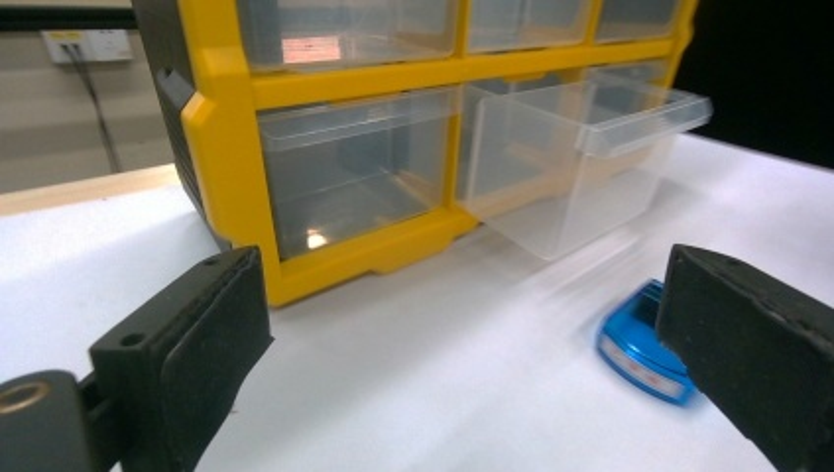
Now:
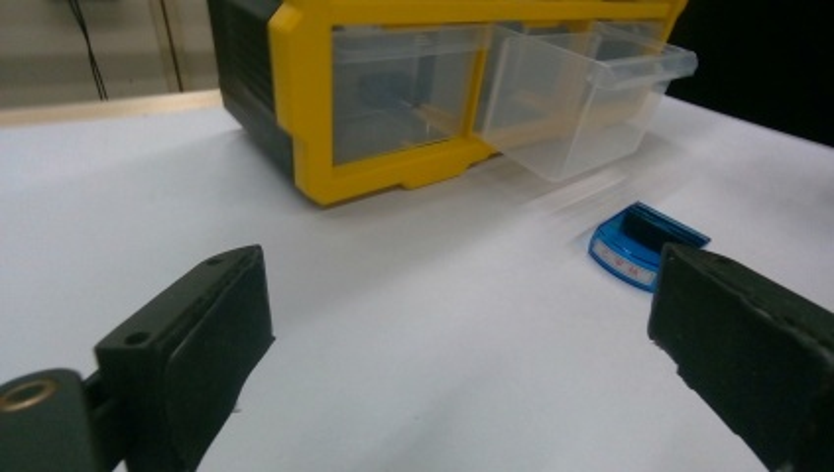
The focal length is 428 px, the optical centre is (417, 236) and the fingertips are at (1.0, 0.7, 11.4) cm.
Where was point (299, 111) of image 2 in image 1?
[226, 211]
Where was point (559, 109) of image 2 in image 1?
[558, 163]
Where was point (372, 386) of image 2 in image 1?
out of view
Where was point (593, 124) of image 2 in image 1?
[596, 178]
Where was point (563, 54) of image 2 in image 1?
[546, 117]
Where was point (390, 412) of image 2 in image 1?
out of view
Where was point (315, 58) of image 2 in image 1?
[239, 149]
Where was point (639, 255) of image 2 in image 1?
[656, 360]
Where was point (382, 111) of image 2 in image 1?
[358, 180]
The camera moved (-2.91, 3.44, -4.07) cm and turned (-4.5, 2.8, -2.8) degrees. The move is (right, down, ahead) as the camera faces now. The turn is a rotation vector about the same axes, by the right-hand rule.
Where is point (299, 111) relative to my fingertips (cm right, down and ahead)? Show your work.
In image 1: (226, 211)
Lens distortion: small
With the camera's turn undone = (226, 211) rotated by (4.5, -2.8, 2.8) degrees = (201, 166)
Shift in x = 201 − 299 = -98 px
Pixels from centre = 201 − 417 = -216 px
Depth = (focal length × move right − pixels from centre × move ahead) / shift = (428 × (-2.91) − (-216) × (-4.07)) / (-98) = (-1245.48 − 879.12) / (-98) = -2124.6 / (-98) = 21.7 cm
Right of the camera = (x − centre x) × depth / focal length = (299 − 417) × 21.7 / 428 = -6.0 cm
Down from the camera = (y − centre y) × depth / focal length = (111 − 236) × 21.7 / 428 = -6.3 cm
Offset = (right, down, depth) − fingertips = (-6.0, -6.3, 21.7) − (1.0, 0.7, 11.4) = (-7.0, -7.0, 10.3) cm
Between the fingers? no
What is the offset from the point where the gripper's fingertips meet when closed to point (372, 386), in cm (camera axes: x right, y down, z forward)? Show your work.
In image 1: out of view, so can't triangulate
Depth by eye ≈ 17.9 cm
Right of the camera = (x − centre x) × depth / focal length = (372 − 417) × 17.9 / 428 = -1.9 cm
Down from the camera = (y − centre y) × depth / focal length = (386 − 236) × 17.9 / 428 = 6.3 cm
Offset = (right, down, depth) − fingertips = (-1.9, 6.3, 17.9) − (1.0, 0.7, 11.4) = (-2.9, 5.6, 6.5) cm
Between the fingers? no
